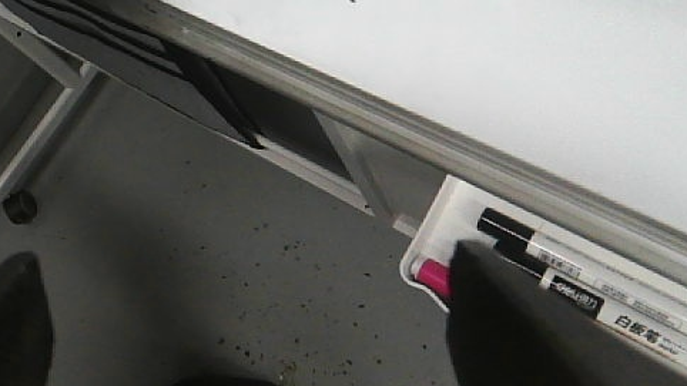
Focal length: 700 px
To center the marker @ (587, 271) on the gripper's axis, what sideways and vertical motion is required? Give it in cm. right by 19.6, then down by 15.3
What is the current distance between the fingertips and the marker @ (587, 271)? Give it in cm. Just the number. 34.4
